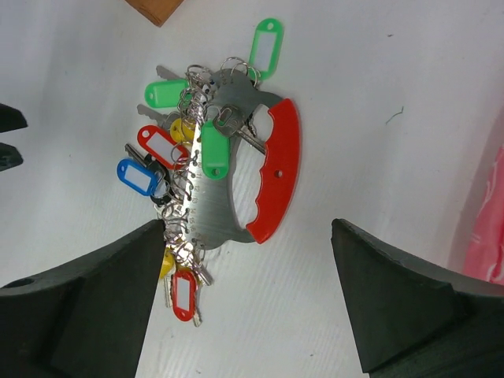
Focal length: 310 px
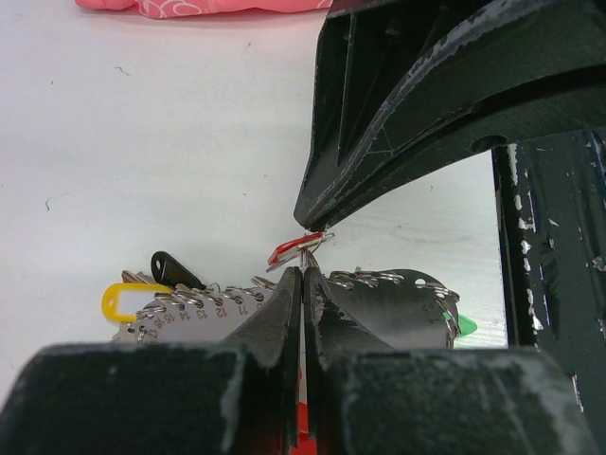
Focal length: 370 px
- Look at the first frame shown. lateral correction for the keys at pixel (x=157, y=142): Left
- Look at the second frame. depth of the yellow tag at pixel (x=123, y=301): 21.3 cm
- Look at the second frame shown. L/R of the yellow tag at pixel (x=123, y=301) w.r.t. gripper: Left
